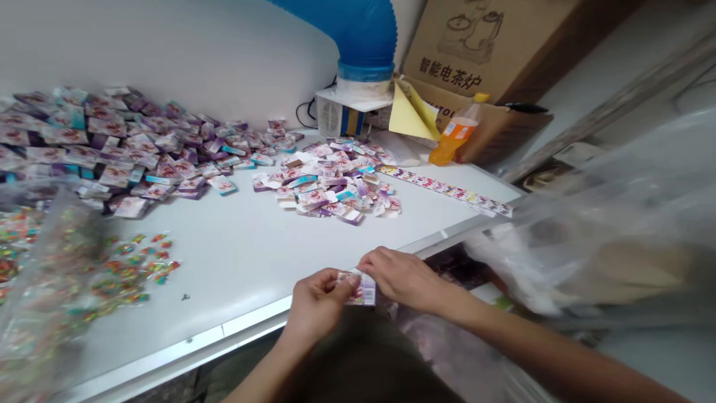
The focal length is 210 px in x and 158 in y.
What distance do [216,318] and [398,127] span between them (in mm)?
716

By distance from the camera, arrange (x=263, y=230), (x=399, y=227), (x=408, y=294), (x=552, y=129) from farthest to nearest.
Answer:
(x=552, y=129)
(x=399, y=227)
(x=263, y=230)
(x=408, y=294)

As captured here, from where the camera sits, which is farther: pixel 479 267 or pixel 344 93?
pixel 479 267

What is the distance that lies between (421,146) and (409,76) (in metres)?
0.317

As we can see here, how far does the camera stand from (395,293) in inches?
9.82

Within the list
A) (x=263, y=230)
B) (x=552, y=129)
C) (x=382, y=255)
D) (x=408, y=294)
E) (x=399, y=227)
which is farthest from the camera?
(x=552, y=129)

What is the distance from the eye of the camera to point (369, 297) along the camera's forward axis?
286mm

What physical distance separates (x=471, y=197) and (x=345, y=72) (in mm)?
547

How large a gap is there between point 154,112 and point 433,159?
790 millimetres

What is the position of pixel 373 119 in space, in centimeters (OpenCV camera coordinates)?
(5.6, -41.1, 81.2)

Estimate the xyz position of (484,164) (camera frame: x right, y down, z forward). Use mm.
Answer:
(507, -199, 897)

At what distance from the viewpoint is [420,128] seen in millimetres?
689

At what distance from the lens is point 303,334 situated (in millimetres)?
209

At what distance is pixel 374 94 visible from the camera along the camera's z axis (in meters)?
0.582

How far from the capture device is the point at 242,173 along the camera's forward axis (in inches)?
22.38

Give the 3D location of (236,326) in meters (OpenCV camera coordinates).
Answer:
(-0.189, 0.256, 0.303)

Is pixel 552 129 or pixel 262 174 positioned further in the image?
pixel 552 129

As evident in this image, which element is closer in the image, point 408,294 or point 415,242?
point 408,294

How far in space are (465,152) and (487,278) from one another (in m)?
0.780

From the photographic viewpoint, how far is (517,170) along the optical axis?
66.3 cm

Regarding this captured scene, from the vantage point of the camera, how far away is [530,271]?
0.397 metres

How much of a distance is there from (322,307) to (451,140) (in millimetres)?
632

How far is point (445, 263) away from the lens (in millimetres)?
962
